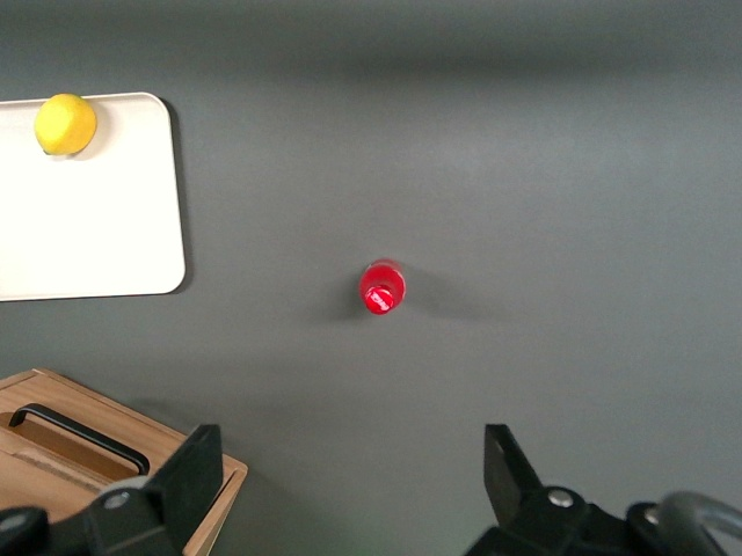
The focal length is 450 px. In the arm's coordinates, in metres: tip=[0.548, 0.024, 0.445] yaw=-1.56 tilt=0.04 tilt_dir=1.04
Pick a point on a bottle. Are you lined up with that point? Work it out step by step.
Bottle: pixel (383, 280)
Where the gripper would land: (378, 298)
Error right in the image ≈ 0.004 m
Error up in the image ≈ 0.014 m
Image right, in the arm's axes = (cos(yaw), sin(yaw)) = (cos(-1.56), sin(-1.56)) = (0.011, -1.000)
Image up, in the arm's axes = (-sin(yaw), cos(yaw)) = (1.000, 0.011)
Move = error right × image right + error up × image up = 0.004 × (0.011, -1.000) + 0.014 × (1.000, 0.011) = (0.014, -0.004) m
New position = tip + move = (0.548, 0.024) + (0.014, -0.004) = (0.562, 0.020) m
Length of the move = √(0.014² + (-0.004)²) = 0.015 m
Lined up (within 0.02 m)? 0.015 < 0.02, so yes
